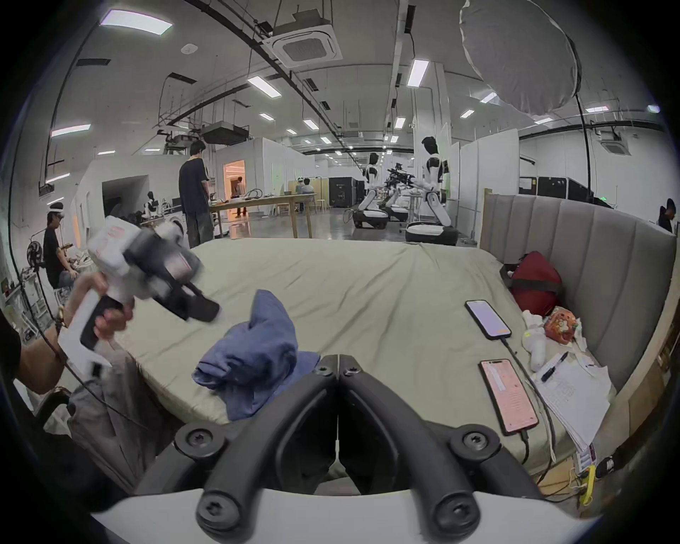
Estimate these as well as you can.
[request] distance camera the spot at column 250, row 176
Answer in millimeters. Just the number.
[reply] 6497
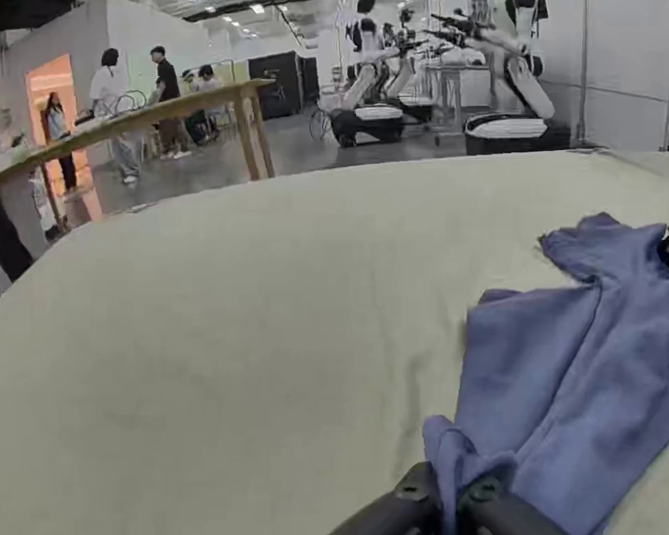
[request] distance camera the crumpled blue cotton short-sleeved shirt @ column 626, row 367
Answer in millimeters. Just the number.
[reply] 214
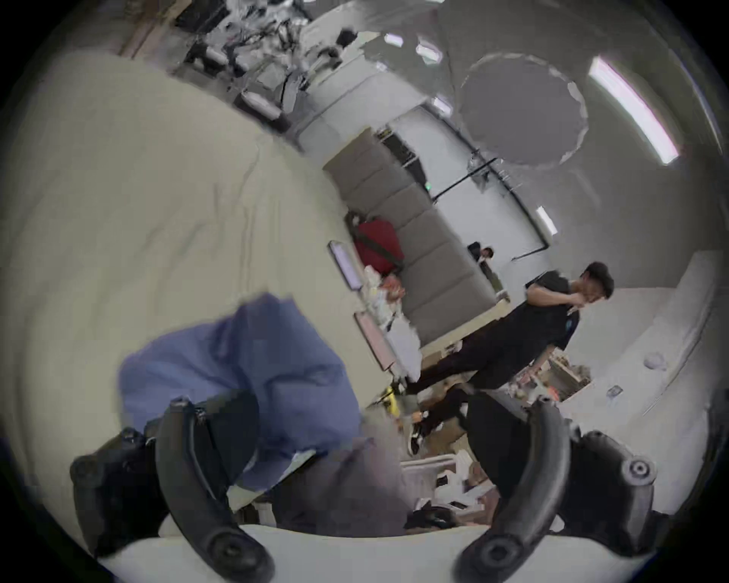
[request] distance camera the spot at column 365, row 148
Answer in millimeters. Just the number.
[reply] 1002
